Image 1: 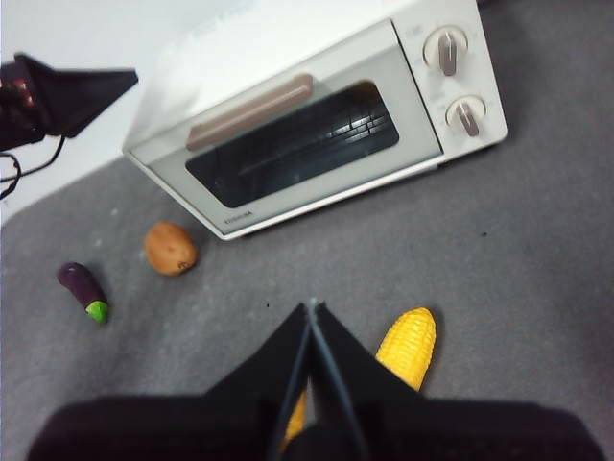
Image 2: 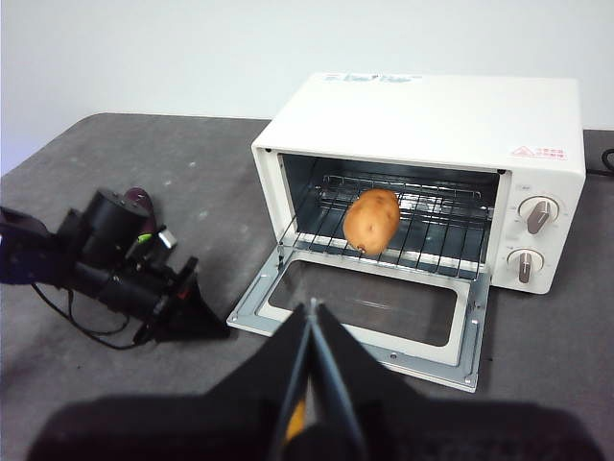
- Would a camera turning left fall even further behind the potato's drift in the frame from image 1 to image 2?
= yes
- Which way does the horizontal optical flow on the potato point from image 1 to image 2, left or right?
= right
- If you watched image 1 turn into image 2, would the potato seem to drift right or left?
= right
